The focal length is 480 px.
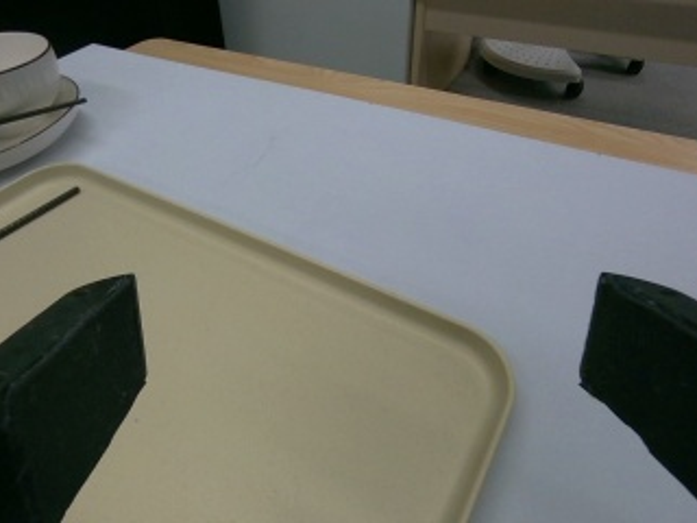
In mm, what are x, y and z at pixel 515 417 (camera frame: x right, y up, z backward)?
(77, -73, -225)

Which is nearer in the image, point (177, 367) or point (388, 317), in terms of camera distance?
point (177, 367)

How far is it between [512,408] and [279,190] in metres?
0.217

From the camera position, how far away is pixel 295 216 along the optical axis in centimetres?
33.0

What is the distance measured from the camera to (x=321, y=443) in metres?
0.213

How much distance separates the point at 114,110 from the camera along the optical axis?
0.452m

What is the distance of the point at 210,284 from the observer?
28.2 cm

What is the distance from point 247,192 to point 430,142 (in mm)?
159

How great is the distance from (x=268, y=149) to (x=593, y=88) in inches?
66.93

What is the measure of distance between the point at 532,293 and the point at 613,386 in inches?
7.65

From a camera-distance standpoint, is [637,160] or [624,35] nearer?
[637,160]

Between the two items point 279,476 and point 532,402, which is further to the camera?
point 532,402

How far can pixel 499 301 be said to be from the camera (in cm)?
27.5

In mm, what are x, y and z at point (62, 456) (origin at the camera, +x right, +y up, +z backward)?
(-40, -27, -63)

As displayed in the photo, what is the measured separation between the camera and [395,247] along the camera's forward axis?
308mm

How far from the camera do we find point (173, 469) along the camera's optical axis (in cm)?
20.3

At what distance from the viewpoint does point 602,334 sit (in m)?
0.095
